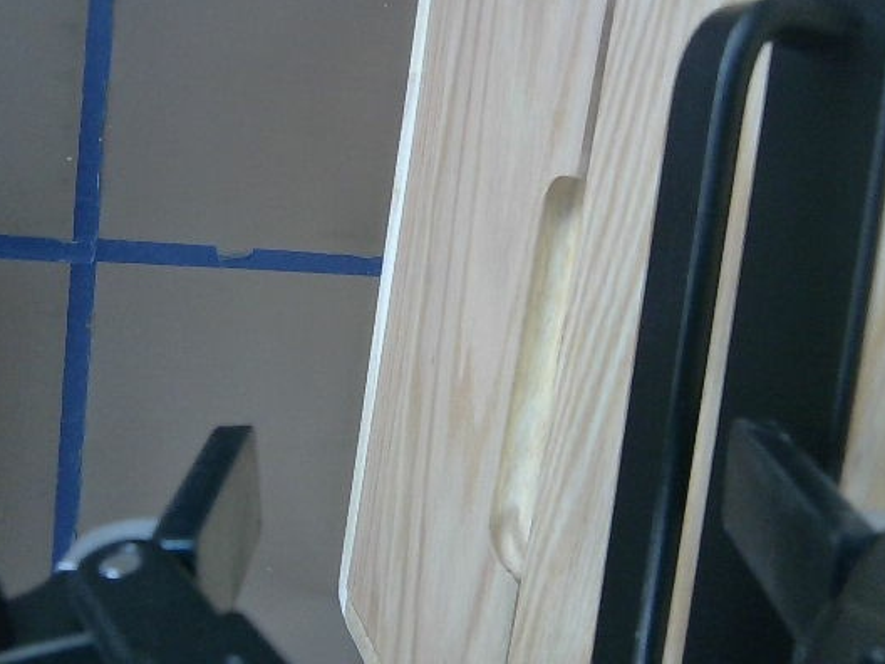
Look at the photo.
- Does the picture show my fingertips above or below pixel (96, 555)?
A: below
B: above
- B: above
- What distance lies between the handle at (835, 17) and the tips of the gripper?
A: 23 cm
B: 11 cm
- B: 11 cm
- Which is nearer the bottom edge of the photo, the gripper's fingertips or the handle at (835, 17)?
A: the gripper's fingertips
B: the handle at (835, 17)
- A: the gripper's fingertips
